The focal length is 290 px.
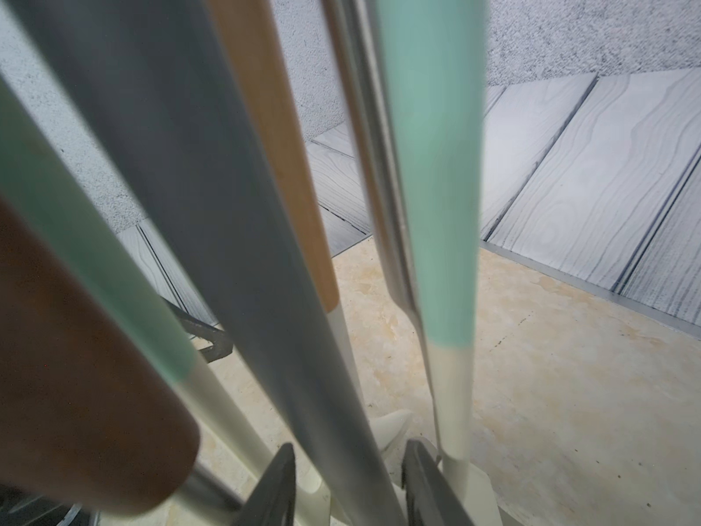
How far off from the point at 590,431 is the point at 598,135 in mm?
327

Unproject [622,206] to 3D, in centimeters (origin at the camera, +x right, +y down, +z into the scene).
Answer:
(34.4, -6.6, 37.2)

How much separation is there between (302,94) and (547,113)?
0.440 m

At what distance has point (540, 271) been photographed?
1.526 feet

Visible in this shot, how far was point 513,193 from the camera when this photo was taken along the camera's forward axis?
0.495 meters

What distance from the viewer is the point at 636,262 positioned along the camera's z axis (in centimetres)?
37.2

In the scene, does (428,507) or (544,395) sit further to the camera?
(544,395)

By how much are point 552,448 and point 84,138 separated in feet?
2.619

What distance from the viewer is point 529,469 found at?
0.275m

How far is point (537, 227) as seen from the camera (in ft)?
1.568

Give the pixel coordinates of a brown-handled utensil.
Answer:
(28,342)

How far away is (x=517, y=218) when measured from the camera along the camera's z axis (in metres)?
0.503

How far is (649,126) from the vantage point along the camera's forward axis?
0.333m

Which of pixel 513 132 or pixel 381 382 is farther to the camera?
pixel 513 132

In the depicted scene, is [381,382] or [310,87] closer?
[381,382]

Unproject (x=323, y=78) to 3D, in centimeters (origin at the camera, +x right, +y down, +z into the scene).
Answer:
(-5.5, -35.2, 62.5)

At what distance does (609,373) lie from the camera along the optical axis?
321mm

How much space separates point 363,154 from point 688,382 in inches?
16.96
